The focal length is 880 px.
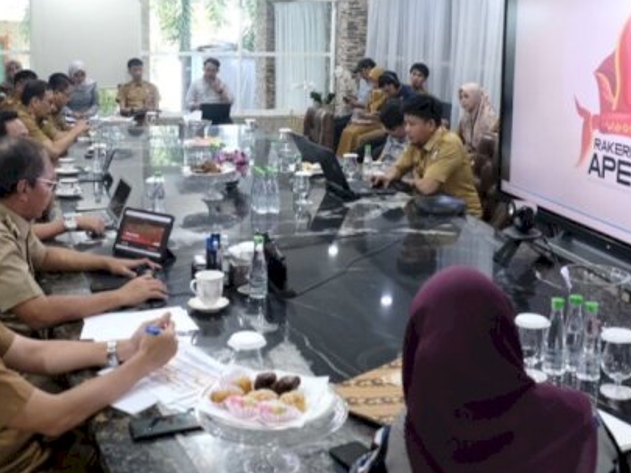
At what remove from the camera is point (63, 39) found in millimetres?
9828

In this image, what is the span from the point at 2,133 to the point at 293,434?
238cm

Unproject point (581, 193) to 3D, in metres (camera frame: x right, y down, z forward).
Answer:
(0.87, -0.14, 2.90)

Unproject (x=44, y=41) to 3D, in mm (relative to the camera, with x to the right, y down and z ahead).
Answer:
(-3020, -2178, 9763)

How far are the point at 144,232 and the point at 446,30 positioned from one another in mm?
6937

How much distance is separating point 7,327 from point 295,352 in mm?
765

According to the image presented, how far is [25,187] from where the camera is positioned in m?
2.49

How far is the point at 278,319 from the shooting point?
7.47 ft

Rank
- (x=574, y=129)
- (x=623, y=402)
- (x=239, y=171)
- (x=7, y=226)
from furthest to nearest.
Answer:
(x=239, y=171) > (x=574, y=129) > (x=7, y=226) > (x=623, y=402)

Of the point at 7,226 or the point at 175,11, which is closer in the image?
the point at 7,226

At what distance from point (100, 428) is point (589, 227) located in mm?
1800

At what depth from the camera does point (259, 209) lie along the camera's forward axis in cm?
365

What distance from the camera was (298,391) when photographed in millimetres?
1684

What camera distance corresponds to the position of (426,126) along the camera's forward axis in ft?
14.6

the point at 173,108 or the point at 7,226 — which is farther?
the point at 173,108

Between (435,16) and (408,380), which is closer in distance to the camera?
(408,380)

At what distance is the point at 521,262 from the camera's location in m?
2.88

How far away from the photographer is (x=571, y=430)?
1233 millimetres

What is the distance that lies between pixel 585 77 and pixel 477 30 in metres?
5.87

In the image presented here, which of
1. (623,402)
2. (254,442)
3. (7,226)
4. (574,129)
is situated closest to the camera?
(254,442)

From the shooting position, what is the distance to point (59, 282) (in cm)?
262

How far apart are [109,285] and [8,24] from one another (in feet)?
26.6

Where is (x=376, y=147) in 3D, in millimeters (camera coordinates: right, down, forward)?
(483, -713, 7020)
